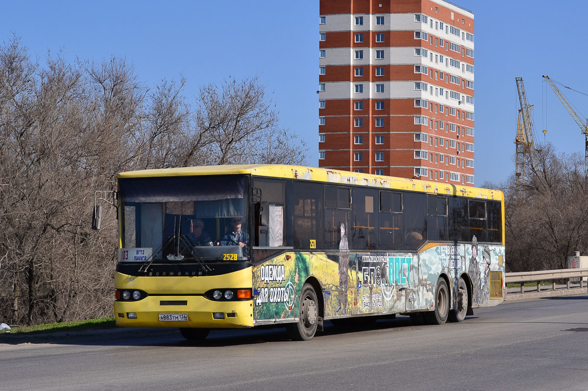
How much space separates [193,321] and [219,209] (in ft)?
6.31

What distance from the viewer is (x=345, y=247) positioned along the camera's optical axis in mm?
16406

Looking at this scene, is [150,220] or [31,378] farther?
[150,220]

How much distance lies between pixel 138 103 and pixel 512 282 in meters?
16.3

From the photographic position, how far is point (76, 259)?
2436 centimetres

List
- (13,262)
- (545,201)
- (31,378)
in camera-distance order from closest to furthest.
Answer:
1. (31,378)
2. (13,262)
3. (545,201)

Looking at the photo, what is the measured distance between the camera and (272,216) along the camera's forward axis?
14.4 m

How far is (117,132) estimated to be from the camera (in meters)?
28.8

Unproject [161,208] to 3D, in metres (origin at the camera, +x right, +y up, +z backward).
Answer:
(-2.29, -0.23, -14.12)

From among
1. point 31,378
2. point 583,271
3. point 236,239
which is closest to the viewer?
point 31,378

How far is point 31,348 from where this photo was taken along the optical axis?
1473 centimetres

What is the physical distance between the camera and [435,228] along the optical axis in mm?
19734

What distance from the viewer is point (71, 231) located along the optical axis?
24.3 m

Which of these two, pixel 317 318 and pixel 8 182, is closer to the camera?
pixel 317 318

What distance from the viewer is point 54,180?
2430 centimetres

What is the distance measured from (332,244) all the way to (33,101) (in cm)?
1484

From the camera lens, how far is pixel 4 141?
25344 mm

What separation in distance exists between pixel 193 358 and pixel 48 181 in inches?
529

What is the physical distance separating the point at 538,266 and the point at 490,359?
49.9m

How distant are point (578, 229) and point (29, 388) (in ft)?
179

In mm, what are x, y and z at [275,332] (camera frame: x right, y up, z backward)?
(-407, -2957, -17562)

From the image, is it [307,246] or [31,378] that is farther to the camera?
[307,246]

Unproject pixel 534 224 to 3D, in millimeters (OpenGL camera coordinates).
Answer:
(17849, -2129, -60406)
